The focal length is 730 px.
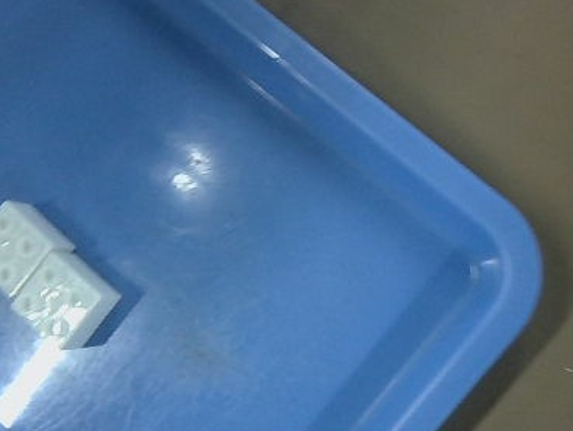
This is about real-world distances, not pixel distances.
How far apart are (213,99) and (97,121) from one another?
58mm

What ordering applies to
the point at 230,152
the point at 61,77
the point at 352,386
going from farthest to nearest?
the point at 61,77, the point at 230,152, the point at 352,386

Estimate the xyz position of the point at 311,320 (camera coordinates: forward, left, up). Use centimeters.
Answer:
(32.1, -1.1, -4.7)

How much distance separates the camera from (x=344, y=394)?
0.314m

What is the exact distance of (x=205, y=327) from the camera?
0.333 m

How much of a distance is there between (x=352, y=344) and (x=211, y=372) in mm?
66

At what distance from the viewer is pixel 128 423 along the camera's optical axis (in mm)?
337

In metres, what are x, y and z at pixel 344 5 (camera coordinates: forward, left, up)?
(0.334, -0.026, 0.094)

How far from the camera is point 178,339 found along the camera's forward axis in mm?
336

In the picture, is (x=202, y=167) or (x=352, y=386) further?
(x=202, y=167)

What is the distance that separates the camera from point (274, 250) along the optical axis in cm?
32.8

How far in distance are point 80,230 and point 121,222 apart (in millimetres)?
21

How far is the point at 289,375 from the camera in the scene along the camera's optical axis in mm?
321

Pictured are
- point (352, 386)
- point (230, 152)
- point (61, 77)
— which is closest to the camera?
point (352, 386)

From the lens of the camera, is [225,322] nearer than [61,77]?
Yes

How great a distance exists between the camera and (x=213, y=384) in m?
0.329

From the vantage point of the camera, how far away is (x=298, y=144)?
1.085 ft

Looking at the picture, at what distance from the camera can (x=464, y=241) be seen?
0.981ft

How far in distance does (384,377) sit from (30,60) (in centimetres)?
22.7

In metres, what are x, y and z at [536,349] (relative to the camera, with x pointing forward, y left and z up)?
(0.296, -0.105, -0.056)

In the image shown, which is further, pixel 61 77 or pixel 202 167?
pixel 61 77

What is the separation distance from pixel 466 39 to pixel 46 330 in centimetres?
22.5

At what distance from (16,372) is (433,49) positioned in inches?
9.66
